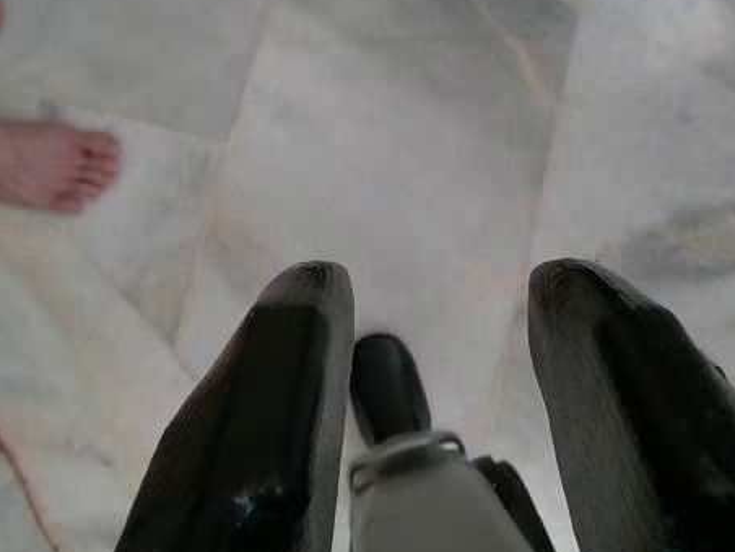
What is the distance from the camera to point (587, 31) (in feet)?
2.224

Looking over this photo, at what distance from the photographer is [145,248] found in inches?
26.97

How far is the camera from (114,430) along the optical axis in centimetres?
67.9

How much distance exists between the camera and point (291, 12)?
693mm

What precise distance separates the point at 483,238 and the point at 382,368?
16.5 centimetres

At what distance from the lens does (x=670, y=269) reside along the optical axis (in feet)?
2.171

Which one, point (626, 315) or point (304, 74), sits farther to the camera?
point (304, 74)

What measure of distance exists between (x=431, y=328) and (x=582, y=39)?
1.122 ft

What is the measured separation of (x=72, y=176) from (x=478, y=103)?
1.381ft

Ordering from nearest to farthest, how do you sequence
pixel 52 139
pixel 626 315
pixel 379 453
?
pixel 626 315, pixel 379 453, pixel 52 139

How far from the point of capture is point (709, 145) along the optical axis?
667 mm

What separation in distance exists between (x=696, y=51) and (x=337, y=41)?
380mm

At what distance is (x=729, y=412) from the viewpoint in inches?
2.47

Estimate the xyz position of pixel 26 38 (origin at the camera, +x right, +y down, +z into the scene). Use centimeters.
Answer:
(-36.2, -25.3, 70.4)

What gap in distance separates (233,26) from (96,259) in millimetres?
281

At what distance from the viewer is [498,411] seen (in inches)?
25.98

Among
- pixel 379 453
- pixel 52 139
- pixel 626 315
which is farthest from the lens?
pixel 52 139

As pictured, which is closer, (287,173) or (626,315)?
(626,315)

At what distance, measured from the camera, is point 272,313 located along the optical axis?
0.249ft

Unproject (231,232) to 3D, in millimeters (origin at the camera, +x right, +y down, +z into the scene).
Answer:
(-137, -44, 681)

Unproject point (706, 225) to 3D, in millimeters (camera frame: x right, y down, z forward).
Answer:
(348, -51, 663)

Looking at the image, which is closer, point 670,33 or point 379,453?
point 379,453

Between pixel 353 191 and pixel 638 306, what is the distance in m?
0.610
